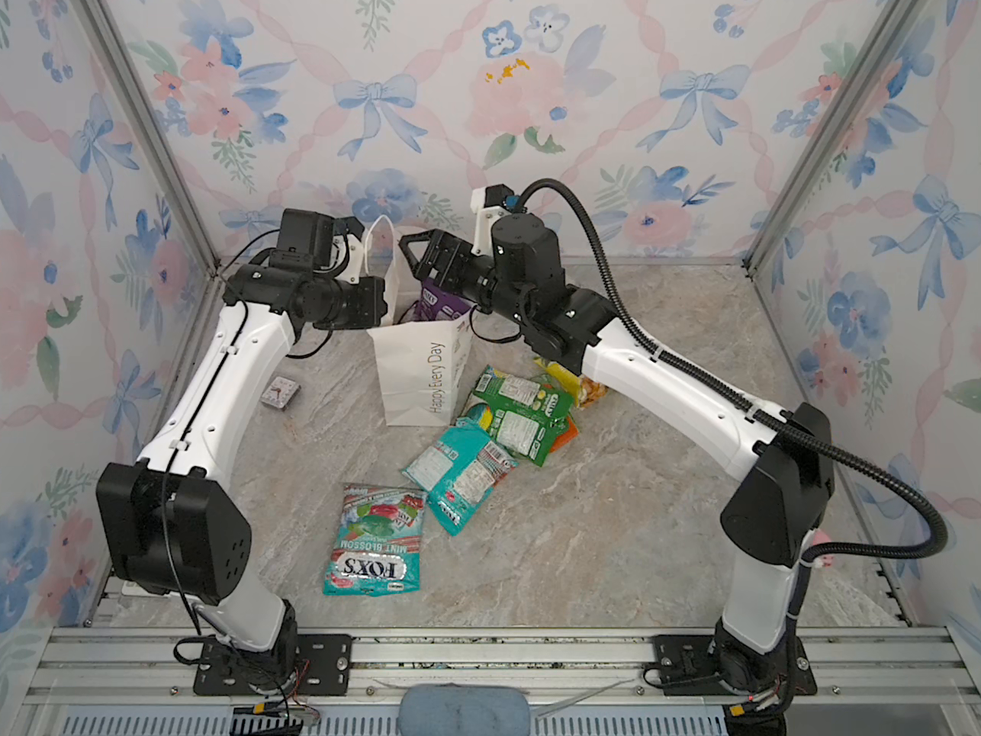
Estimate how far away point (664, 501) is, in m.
0.903
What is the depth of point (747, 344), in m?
1.096
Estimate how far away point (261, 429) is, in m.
0.979
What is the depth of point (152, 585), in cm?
46.5
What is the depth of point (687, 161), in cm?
109.7
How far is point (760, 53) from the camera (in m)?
0.928
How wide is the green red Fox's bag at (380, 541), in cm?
13.4
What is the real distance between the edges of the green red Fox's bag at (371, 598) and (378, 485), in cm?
15.6
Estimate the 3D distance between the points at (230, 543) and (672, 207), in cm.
103.2
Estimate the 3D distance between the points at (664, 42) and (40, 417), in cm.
106.3
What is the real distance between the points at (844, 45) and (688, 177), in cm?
30.6
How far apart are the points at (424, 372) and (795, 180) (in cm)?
81.5
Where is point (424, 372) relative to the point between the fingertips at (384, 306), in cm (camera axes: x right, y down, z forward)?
5.7, 9.7, 1.8
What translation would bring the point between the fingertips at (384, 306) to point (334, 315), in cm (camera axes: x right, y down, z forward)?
-4.6, 1.3, -13.6
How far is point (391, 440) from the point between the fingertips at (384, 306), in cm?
26.1
